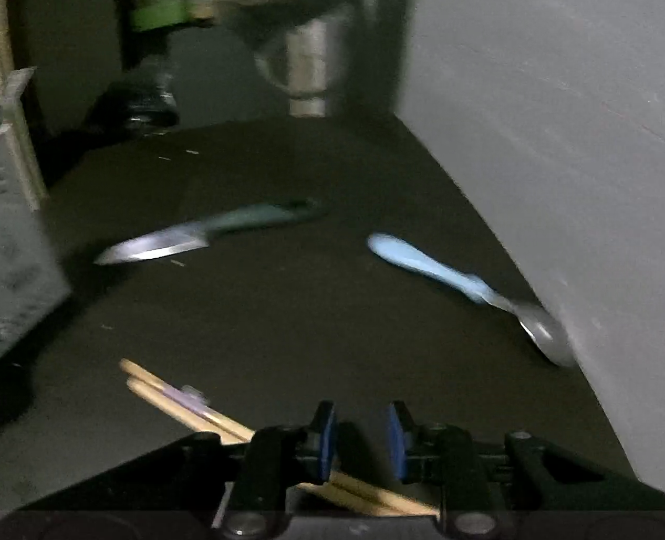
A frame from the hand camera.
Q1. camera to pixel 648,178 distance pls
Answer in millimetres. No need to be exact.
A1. approx. 141 mm

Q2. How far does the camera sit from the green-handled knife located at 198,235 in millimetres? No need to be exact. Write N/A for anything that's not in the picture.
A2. approx. 310 mm

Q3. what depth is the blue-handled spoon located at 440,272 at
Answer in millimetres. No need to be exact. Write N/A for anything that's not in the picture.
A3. approx. 253 mm

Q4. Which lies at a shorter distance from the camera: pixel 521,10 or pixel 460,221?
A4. pixel 521,10

